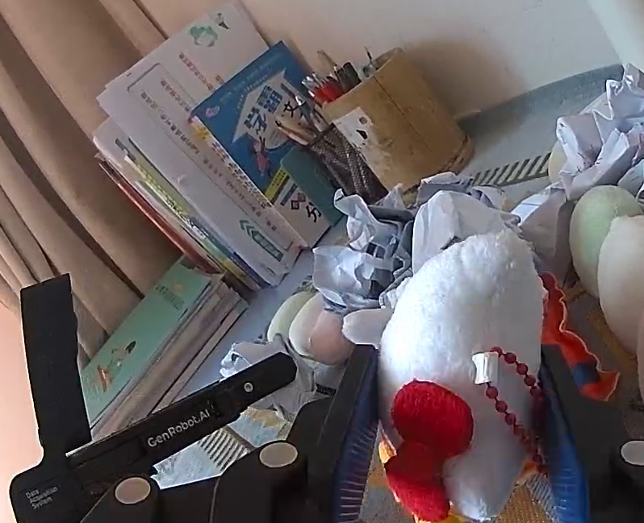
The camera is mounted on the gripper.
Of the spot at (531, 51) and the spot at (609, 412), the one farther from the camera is the spot at (531, 51).
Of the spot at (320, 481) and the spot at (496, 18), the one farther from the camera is the spot at (496, 18).
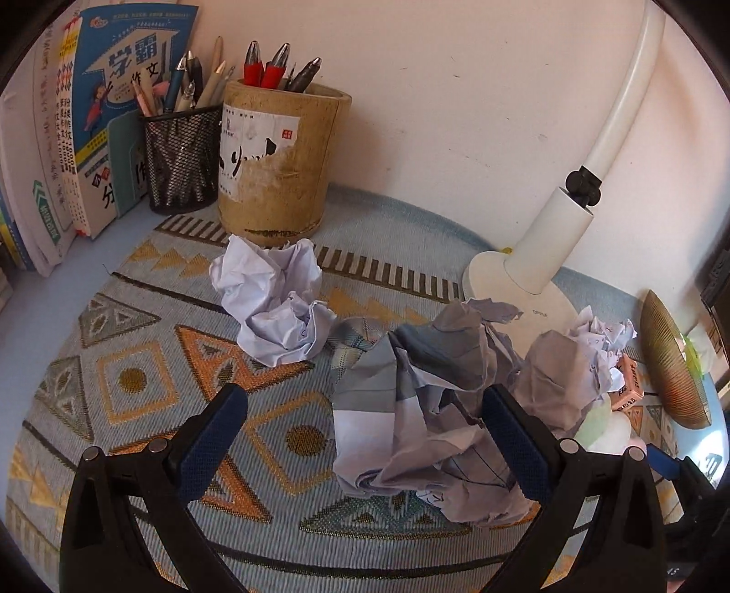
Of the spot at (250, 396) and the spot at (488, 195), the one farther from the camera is the spot at (488, 195).
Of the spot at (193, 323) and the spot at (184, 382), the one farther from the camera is the spot at (193, 323).
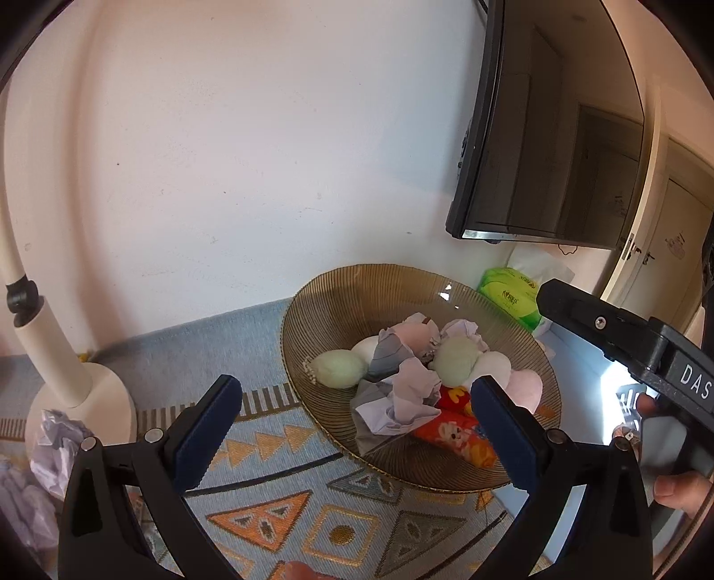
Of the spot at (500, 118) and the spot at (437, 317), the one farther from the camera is the spot at (437, 317).
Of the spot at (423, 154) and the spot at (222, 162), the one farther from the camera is the spot at (423, 154).
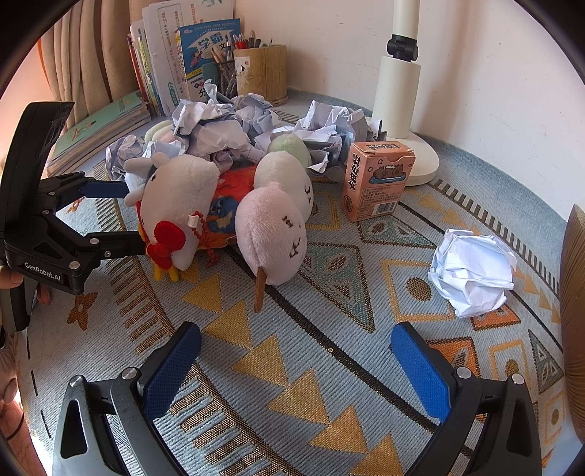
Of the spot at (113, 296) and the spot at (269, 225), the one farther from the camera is the spot at (113, 296).
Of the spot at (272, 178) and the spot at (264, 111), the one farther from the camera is the spot at (264, 111).
